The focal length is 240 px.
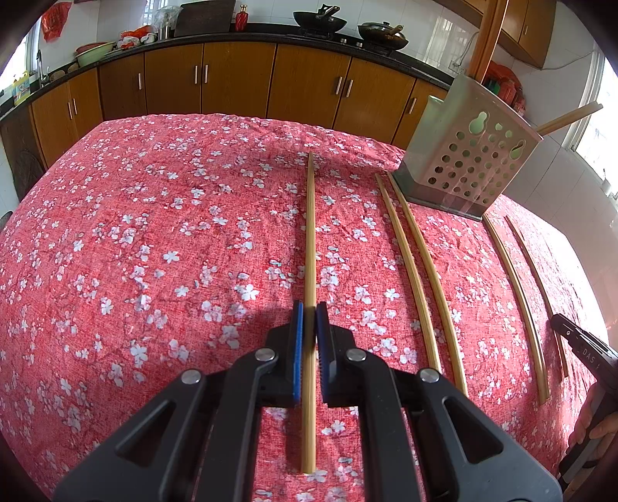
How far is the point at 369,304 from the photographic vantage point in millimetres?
142

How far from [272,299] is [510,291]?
0.774 ft

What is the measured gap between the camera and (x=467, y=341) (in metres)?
0.136

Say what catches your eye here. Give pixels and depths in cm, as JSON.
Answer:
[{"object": "perforated beige utensil holder", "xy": [469, 151], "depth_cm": 17.2}, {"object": "red floral tablecloth", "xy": [154, 231], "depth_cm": 14.2}, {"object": "bamboo chopstick", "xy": [311, 239], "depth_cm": 16.1}]

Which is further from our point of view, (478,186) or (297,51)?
(297,51)

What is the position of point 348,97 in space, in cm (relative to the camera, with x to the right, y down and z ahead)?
(21.4, -82.6, 106.7)

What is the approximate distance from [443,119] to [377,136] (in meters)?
1.267

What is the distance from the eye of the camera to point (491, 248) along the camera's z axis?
217mm

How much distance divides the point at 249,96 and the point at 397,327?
1.305m

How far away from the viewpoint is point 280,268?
0.146 meters

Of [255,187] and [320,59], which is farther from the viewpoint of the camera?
[320,59]

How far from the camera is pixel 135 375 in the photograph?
3.34 inches

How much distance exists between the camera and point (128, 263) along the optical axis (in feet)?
0.402

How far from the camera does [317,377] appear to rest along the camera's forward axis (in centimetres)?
10.9

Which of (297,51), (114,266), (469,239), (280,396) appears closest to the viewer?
(280,396)

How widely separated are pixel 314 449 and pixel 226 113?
140.6cm

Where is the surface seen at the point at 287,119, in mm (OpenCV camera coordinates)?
(-114, -733, 1166)

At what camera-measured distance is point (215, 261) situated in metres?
0.139
